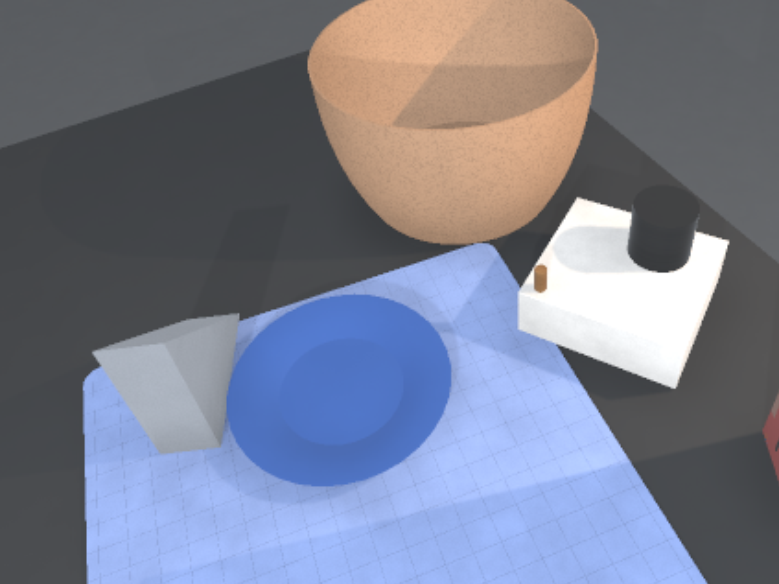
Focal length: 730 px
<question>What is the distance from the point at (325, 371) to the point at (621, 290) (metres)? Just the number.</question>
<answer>0.226</answer>
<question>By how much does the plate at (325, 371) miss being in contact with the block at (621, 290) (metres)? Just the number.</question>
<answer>0.060</answer>
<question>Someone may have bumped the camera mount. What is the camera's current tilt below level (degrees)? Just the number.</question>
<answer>48</answer>
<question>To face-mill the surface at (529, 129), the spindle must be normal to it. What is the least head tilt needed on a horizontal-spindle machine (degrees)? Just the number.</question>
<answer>1</answer>
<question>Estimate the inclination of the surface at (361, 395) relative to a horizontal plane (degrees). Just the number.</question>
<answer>0</answer>
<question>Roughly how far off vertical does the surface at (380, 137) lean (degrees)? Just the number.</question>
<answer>1</answer>
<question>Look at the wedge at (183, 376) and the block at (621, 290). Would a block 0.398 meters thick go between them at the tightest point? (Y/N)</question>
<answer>N</answer>
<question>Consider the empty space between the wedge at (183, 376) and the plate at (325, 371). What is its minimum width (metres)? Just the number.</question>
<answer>0.004</answer>
